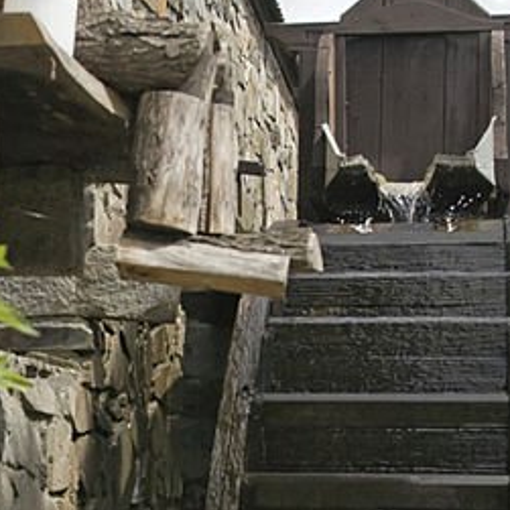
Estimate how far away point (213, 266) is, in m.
2.701
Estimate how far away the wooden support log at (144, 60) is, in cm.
254.7
